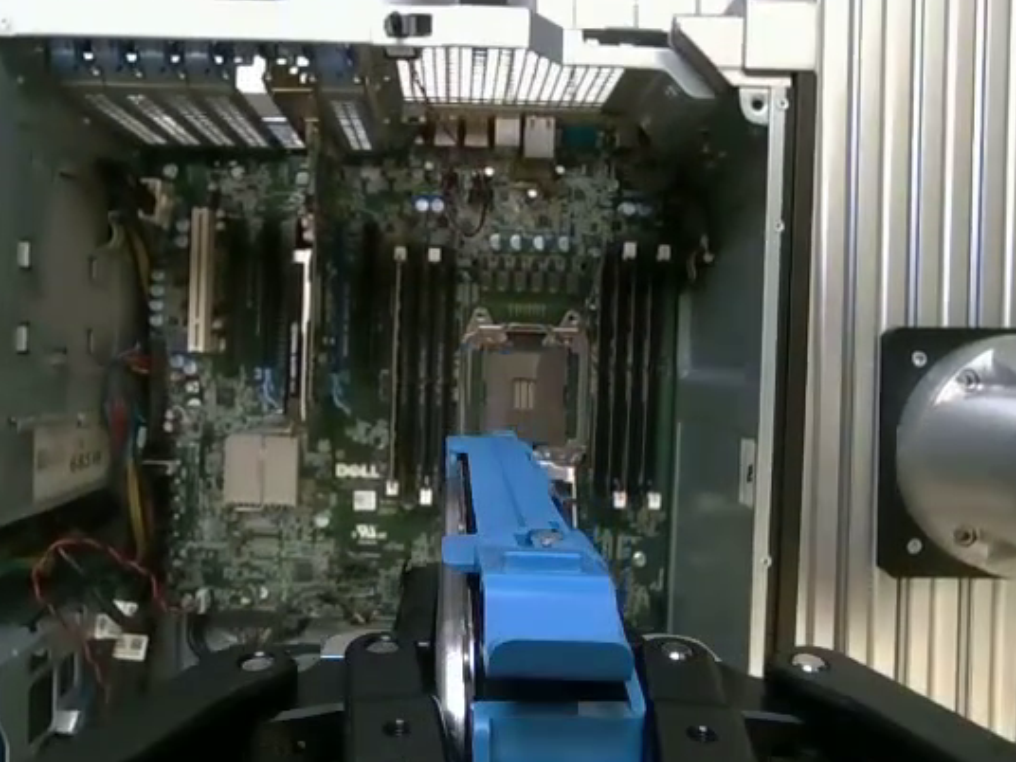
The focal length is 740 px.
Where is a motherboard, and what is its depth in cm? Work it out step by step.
Location: (355, 313)
Edges: (162, 390), (670, 383)
Apparent size = √((670 − 162)² + (390 − 383)²) = 508 px
Real size ≈ 31.4 cm
Depth = focal length × real size / apparent size = 740 × 31.4 / 508 = 45.7 cm
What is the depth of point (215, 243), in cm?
44.9
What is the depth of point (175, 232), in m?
0.452
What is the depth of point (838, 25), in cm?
47.1
